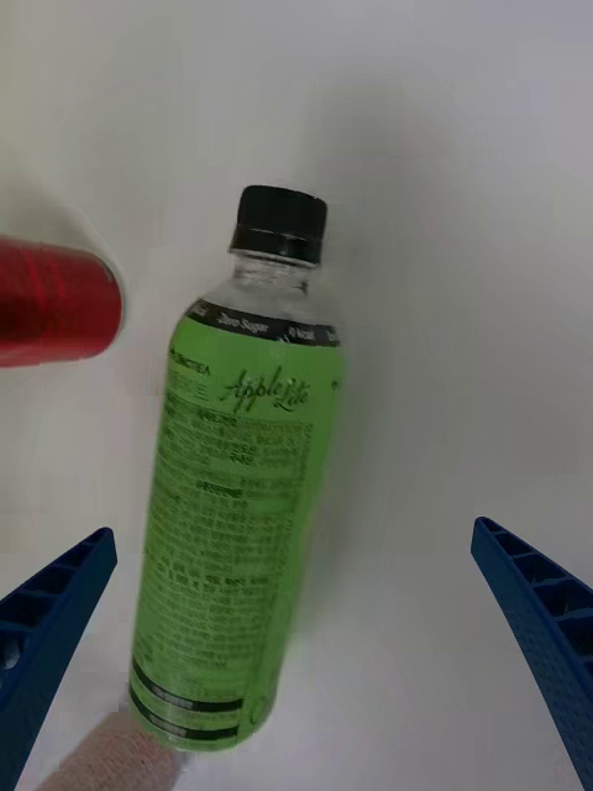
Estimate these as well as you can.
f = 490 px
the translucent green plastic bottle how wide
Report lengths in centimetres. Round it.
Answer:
6
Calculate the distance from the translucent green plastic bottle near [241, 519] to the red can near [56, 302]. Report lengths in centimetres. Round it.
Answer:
12
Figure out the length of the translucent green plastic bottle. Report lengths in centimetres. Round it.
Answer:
20
